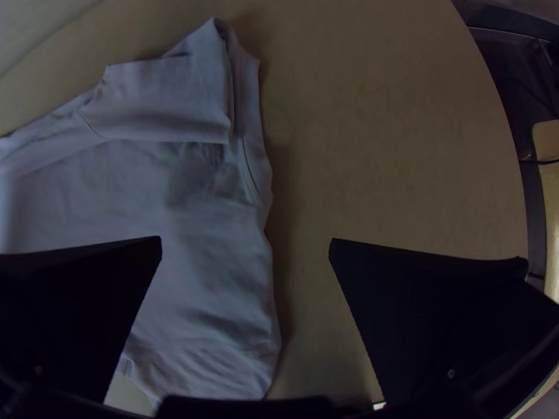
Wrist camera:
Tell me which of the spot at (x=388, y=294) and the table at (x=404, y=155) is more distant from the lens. table at (x=404, y=155)
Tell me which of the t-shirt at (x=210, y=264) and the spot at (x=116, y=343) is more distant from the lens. t-shirt at (x=210, y=264)
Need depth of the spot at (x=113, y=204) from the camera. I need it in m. 0.268
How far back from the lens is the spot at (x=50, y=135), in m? 0.263
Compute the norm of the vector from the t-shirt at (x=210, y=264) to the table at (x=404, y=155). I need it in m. 0.219
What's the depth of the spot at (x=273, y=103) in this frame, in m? 0.254
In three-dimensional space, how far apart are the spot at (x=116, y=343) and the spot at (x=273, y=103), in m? 0.245
